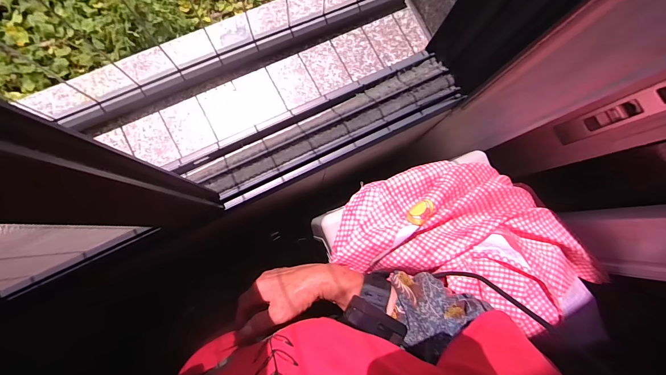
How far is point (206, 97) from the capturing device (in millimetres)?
499

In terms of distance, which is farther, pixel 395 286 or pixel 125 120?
pixel 125 120

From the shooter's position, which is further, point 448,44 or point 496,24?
point 448,44

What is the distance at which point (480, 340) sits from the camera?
0.28 metres

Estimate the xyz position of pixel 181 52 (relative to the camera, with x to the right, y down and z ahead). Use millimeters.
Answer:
(-241, -215, 507)

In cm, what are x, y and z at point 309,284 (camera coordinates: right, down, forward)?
(-2.8, 11.7, 38.2)

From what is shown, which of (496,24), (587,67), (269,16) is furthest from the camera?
(269,16)

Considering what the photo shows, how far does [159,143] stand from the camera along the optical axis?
1.599 ft

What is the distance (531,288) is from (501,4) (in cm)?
35.3

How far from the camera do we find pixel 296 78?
1.685ft

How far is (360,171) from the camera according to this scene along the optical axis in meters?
0.61

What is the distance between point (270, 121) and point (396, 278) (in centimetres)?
29.1

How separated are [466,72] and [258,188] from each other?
35.0 centimetres

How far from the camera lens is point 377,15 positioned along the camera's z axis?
538 millimetres

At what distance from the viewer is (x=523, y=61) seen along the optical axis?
0.39 m

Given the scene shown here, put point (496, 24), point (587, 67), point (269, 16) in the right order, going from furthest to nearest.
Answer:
point (269, 16) → point (496, 24) → point (587, 67)

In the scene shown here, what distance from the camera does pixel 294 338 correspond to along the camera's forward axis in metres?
0.30

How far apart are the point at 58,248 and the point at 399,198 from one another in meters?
0.50

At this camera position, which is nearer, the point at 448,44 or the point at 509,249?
the point at 509,249

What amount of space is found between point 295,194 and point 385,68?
0.27 m

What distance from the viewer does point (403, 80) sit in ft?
1.64

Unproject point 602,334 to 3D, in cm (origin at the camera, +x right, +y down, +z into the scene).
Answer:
(37.5, 20.4, 44.2)

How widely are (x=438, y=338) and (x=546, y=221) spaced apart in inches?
8.95
